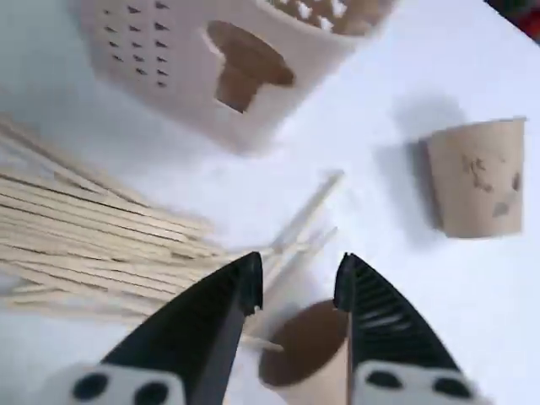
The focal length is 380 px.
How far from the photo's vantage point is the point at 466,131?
26.6cm

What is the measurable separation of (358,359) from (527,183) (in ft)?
1.163

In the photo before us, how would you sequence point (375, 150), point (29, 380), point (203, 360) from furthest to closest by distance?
point (375, 150) → point (29, 380) → point (203, 360)

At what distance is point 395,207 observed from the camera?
0.314m

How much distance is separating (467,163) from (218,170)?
0.580 feet

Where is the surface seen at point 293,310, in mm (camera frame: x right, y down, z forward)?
(10, 79, 277)

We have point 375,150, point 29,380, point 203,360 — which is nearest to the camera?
point 203,360

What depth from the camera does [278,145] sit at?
29.0 cm

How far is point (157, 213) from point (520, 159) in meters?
0.256

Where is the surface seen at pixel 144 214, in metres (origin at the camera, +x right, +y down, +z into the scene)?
(-0.090, 0.008, 0.254)

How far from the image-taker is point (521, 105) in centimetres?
37.1

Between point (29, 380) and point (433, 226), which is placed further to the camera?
point (433, 226)

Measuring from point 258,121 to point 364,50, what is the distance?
0.499 feet

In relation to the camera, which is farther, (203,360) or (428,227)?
(428,227)

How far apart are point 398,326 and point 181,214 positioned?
19.6 cm

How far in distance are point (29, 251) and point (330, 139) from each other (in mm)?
221

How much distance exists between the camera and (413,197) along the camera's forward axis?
32.0 cm

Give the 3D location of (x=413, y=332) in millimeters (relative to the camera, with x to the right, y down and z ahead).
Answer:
(32, 31, 92)

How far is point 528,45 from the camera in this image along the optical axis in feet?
1.263

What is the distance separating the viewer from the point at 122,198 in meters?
0.255

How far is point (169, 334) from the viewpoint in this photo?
3.61 inches

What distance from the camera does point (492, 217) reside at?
0.270 meters
